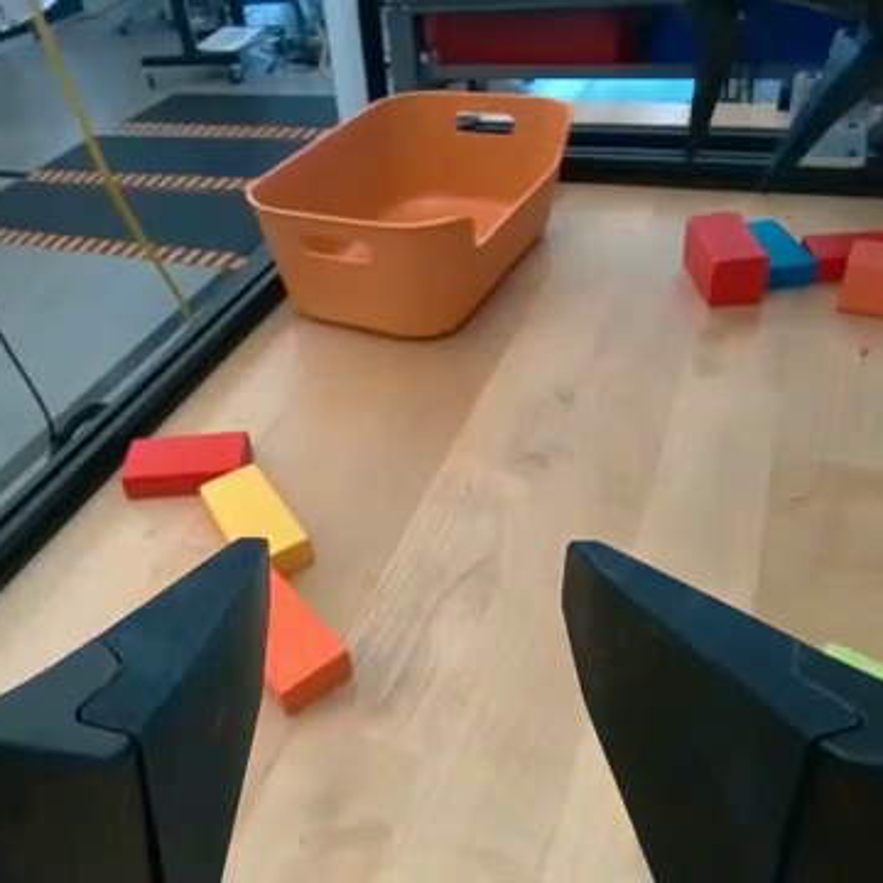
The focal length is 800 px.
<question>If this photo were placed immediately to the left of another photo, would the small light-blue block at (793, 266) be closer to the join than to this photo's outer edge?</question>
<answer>yes</answer>
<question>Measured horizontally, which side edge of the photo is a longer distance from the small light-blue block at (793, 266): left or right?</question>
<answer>left</answer>
